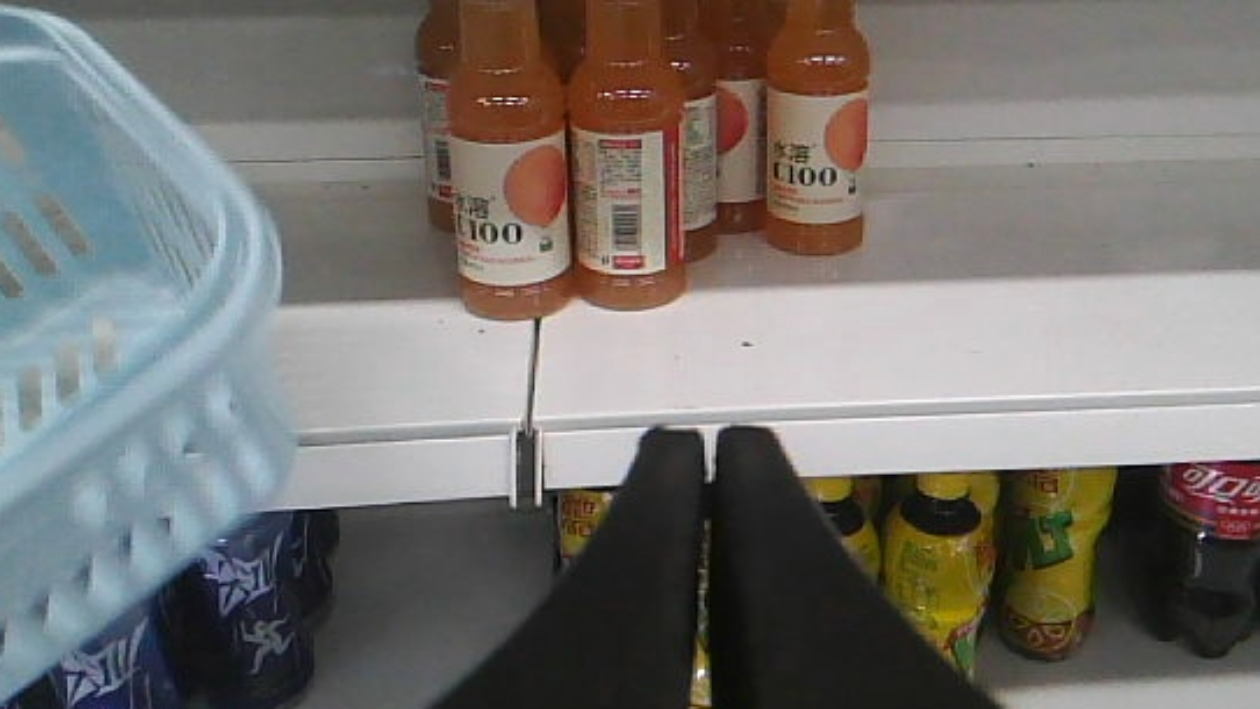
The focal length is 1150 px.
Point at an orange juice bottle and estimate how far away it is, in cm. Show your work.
Location: (817, 56)
Endpoints: (767, 90), (865, 92)
Apparent size = √((865 − 767)² + (92 − 90)²) = 98 px
Actual size ≈ 5.9 cm
Distance = focal length × actual size / apparent size = 1150 × 5.9 / 98 = 69.2 cm
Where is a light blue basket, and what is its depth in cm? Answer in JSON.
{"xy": [131, 433], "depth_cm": 28.5}
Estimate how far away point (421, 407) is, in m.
0.559
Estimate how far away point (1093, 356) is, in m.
0.607
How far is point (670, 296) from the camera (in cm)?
66.2
